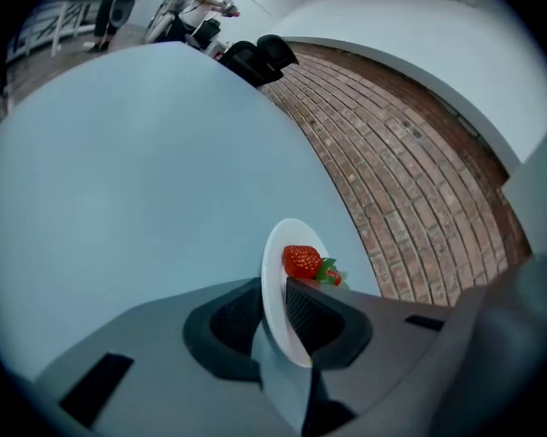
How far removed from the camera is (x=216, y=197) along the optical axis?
0.382 feet

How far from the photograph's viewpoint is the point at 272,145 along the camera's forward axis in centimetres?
26.9

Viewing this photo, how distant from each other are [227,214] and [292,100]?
1.17 m

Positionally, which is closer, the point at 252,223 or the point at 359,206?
the point at 252,223

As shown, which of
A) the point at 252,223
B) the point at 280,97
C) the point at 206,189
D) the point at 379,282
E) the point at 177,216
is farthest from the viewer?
the point at 280,97

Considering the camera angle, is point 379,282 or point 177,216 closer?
point 177,216

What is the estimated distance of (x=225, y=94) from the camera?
0.24 meters

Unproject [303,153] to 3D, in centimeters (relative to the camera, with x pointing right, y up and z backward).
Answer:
(10.5, 22.4, -44.3)

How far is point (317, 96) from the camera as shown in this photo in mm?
689

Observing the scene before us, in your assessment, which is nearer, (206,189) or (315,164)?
(206,189)

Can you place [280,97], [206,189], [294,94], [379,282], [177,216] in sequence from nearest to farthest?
[177,216] < [206,189] < [379,282] < [294,94] < [280,97]

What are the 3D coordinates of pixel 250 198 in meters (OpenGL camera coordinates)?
(-0.025, 0.022, -0.148)

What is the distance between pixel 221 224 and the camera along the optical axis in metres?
0.11

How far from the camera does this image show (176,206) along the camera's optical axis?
8.7 cm

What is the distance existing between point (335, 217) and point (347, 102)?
0.70m

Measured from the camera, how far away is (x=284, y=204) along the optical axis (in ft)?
0.63

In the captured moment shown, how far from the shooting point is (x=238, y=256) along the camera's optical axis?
10.8 centimetres

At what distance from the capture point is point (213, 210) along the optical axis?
0.358 feet

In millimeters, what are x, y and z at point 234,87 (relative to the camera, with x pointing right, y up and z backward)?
(-120, 397, -312)

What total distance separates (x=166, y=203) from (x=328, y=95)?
1017mm

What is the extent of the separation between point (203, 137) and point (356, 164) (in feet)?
1.98

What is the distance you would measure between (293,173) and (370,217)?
0.39 meters

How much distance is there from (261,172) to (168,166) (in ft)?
0.40
